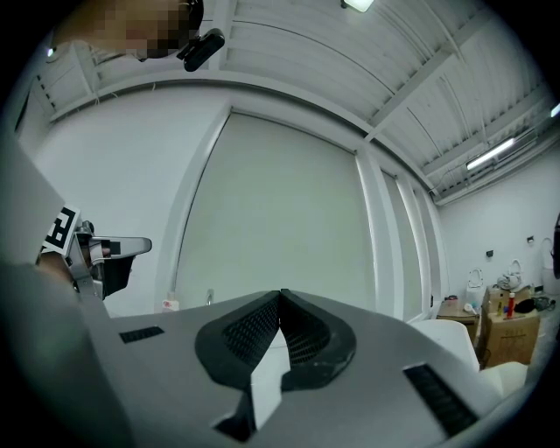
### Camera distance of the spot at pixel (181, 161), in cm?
59.0 cm.

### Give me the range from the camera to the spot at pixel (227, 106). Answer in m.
0.886 m.

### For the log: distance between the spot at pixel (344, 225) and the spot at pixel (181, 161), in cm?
119.5 cm.

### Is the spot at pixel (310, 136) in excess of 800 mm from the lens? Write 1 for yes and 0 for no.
1

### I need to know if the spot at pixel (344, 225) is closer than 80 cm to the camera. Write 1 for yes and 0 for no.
0

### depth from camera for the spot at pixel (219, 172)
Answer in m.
0.794 m.

